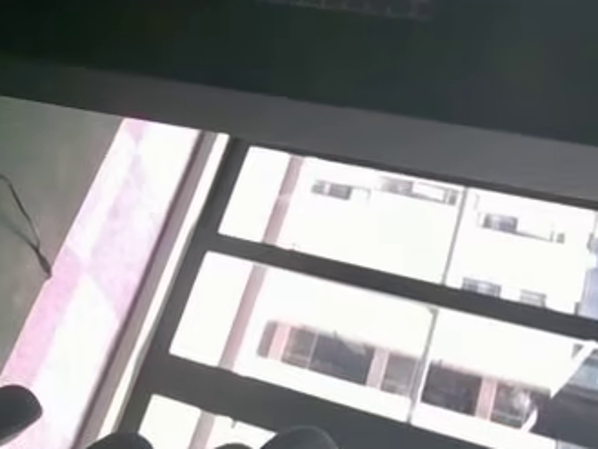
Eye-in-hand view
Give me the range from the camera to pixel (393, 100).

It's 32.5 cm away.

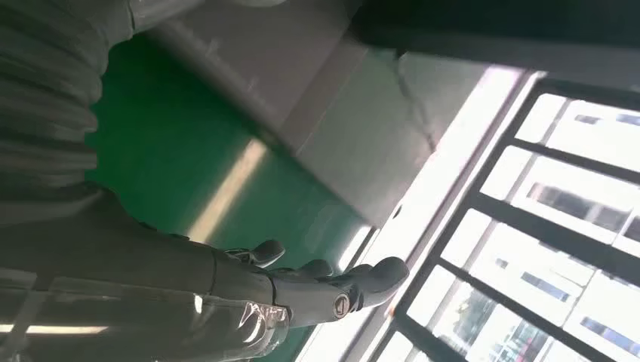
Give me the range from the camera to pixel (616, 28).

It's 20.1 cm away.

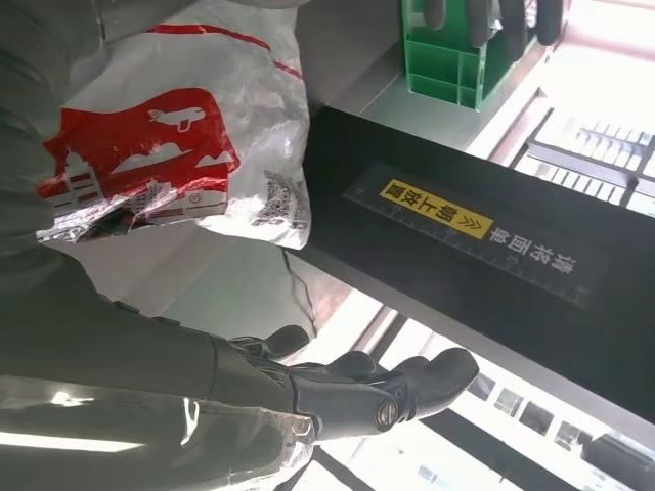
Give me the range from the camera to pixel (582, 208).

It's 30.2 cm away.

